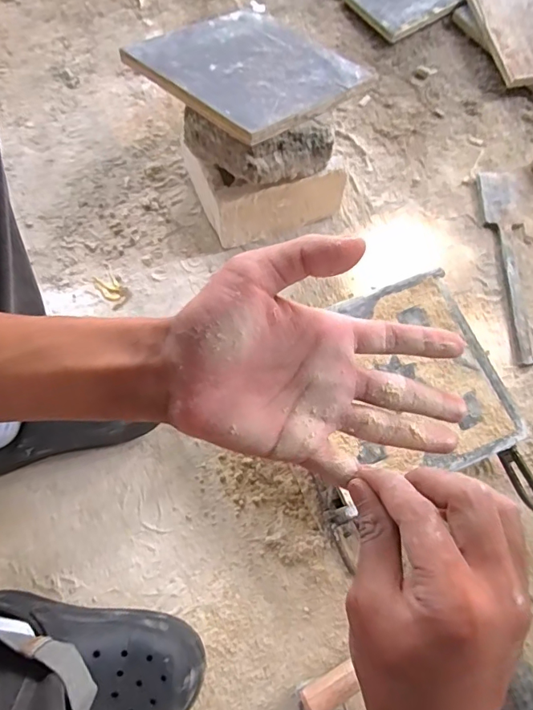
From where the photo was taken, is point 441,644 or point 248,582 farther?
point 248,582

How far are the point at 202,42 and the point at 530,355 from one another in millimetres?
643

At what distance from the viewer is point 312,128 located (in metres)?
0.644

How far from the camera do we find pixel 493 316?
73.9 cm

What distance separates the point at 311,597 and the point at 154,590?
0.630 ft

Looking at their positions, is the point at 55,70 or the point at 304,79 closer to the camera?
the point at 304,79

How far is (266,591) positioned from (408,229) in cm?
57.0

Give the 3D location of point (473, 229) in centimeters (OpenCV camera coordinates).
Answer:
(32.4, -19.3, 78.5)

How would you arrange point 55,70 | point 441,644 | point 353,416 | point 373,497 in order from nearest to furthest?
point 441,644 < point 373,497 < point 353,416 < point 55,70

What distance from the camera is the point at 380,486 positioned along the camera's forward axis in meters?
0.233

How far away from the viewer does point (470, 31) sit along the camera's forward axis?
3.063 ft

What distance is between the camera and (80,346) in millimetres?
266

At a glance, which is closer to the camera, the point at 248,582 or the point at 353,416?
the point at 353,416

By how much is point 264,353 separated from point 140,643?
400 mm

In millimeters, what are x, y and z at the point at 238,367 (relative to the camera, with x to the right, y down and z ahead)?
(-15, 8, 249)

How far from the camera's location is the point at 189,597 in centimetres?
56.7

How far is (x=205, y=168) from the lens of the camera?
677 mm

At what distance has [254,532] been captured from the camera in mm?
606

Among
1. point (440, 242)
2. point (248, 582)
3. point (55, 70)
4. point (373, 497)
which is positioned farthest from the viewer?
point (55, 70)

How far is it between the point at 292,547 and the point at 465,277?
0.479 meters

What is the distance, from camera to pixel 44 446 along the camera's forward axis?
558 millimetres

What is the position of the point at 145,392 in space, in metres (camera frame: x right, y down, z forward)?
(-0.065, 0.022, 0.260)

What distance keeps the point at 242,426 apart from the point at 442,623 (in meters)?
0.125
